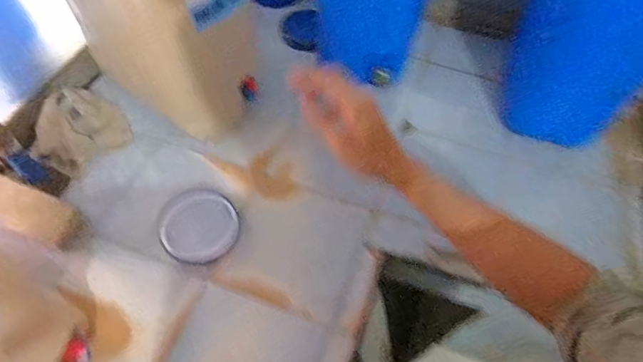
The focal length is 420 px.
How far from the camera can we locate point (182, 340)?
565 millimetres

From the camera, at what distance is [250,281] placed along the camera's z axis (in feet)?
2.03

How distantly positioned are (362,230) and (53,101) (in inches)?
22.30

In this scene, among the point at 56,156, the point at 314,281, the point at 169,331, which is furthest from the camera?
the point at 56,156

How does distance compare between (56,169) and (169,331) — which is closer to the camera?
(169,331)

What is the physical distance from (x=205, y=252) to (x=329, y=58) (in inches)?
17.87

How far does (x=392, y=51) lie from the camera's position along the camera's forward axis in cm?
80.1

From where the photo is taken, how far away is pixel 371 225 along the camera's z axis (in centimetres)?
67.2

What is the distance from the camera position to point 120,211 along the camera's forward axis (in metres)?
0.66

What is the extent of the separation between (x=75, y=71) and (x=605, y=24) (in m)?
1.01

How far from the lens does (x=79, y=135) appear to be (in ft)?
2.38

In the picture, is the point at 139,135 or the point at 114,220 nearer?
the point at 114,220

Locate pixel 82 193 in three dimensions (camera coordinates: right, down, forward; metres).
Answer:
(-0.387, 0.020, 0.674)

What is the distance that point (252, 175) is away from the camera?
70.4 cm

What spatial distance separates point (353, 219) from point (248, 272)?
0.18 metres

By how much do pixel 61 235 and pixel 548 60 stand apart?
1.04m

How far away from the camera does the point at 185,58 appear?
1.930 ft

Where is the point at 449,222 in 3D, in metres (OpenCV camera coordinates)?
(0.139, 0.045, 0.451)

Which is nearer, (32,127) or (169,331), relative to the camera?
(169,331)

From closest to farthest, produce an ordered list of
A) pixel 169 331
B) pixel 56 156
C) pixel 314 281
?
pixel 169 331 < pixel 314 281 < pixel 56 156

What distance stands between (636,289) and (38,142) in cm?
99.6

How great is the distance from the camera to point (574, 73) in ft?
3.12

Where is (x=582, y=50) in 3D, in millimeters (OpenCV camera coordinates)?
(560, -280, 892)
